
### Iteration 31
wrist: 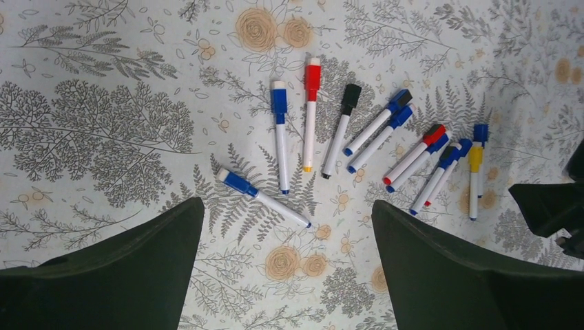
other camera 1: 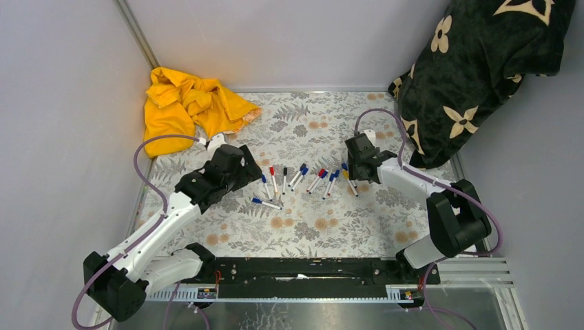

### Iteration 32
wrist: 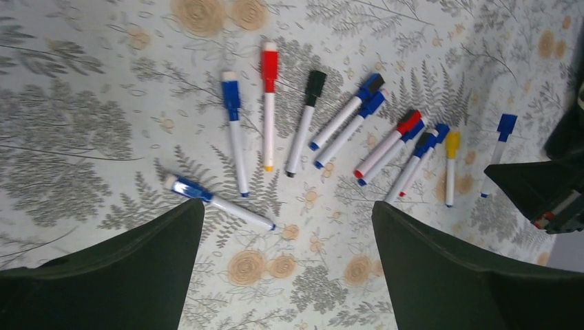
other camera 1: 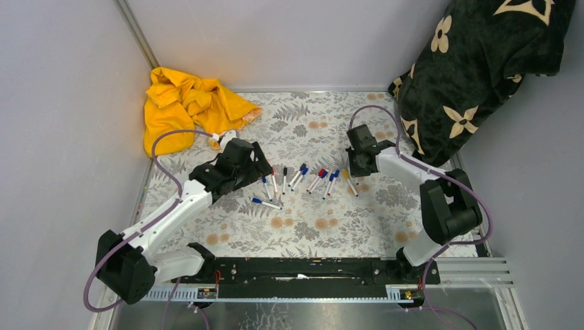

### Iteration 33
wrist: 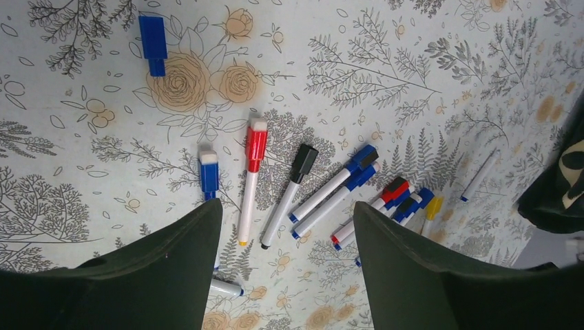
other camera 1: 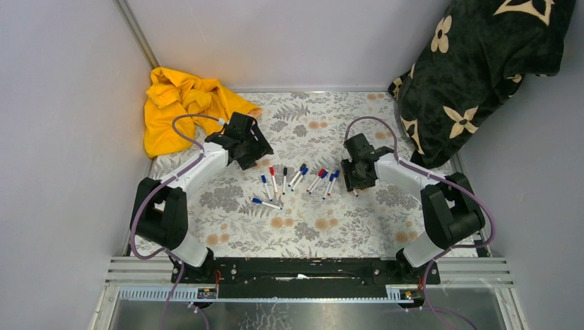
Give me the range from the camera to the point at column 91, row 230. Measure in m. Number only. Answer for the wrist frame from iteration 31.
0.247
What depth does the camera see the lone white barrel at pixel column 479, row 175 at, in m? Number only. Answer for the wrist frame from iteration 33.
0.408
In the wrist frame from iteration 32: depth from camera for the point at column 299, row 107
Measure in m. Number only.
0.287
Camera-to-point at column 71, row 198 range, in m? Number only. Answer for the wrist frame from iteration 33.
0.193
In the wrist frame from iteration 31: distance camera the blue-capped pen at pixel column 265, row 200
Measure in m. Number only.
0.293
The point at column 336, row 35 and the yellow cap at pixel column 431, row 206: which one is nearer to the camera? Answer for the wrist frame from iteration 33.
point at column 336, row 35
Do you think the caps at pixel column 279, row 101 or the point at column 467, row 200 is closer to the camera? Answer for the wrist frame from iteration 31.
caps at pixel column 279, row 101
